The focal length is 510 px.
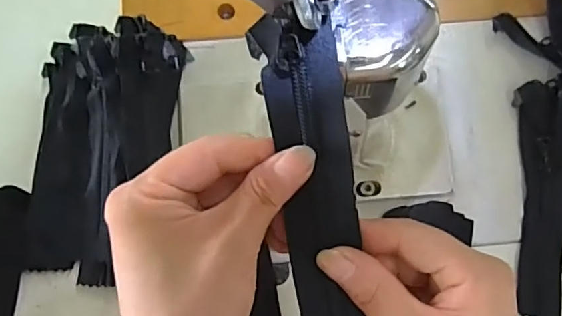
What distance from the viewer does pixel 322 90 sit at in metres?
0.217

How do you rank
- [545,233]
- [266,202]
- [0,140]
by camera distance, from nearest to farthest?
[266,202], [545,233], [0,140]

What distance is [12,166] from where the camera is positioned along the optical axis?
40.9cm

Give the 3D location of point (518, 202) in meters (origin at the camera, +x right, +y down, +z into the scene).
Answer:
(0.177, 0.033, 0.369)

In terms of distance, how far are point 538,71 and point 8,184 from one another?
40.8cm

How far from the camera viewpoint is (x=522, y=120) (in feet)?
1.250

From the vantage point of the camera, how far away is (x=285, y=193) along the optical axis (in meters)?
0.227

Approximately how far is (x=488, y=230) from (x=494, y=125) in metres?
0.082

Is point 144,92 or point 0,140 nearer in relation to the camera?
point 144,92

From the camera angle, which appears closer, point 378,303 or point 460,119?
point 378,303

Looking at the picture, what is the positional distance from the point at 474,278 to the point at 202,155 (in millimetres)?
127

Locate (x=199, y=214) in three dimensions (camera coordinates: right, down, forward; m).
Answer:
(-0.034, 0.024, 0.222)

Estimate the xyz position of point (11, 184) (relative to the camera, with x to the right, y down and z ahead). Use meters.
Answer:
(-0.196, 0.020, 0.390)

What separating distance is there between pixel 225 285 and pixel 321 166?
66 millimetres

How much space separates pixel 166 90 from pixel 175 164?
181 millimetres

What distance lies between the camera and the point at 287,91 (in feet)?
0.720

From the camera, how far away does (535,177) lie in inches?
14.46

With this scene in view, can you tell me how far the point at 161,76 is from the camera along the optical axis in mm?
386

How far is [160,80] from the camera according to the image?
1.266 ft

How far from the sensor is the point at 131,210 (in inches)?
8.45

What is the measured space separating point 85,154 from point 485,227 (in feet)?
0.989

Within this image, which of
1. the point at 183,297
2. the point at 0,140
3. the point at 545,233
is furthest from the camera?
the point at 0,140
